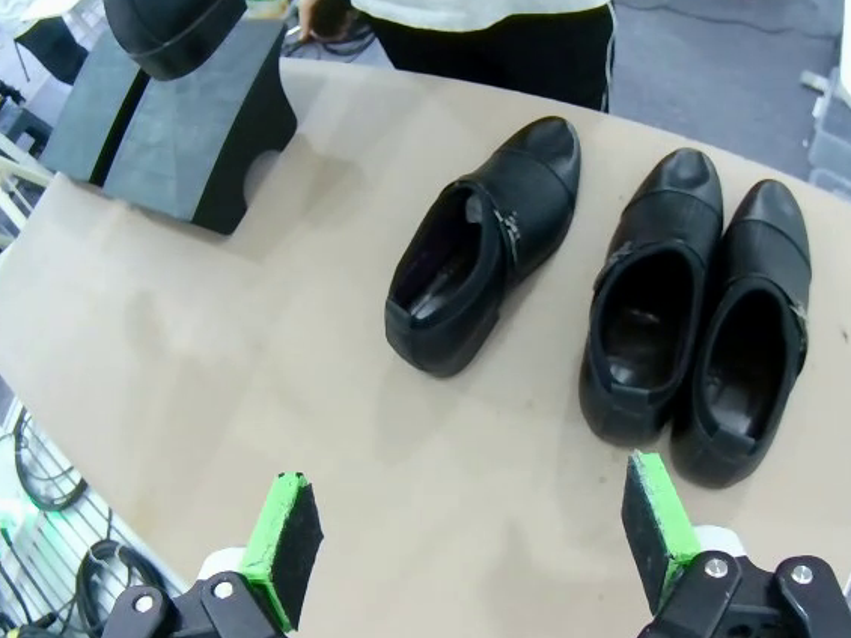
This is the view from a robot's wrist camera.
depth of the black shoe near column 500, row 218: 39.7 cm
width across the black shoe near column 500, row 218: 9.4 cm
